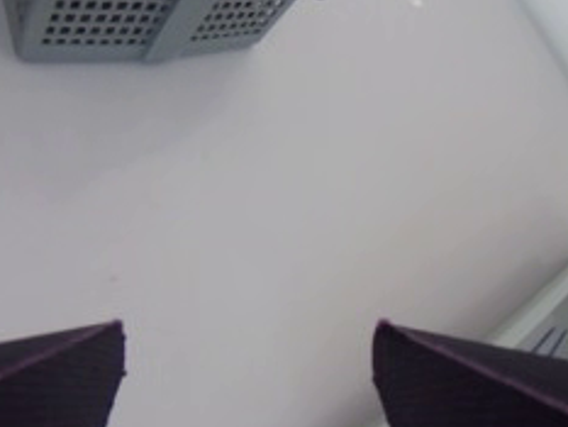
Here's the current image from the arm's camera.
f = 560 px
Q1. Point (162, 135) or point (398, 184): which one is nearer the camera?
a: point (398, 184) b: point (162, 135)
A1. b

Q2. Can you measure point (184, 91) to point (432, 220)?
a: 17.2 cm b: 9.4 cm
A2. a

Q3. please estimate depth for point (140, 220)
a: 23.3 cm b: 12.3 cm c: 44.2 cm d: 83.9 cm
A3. a

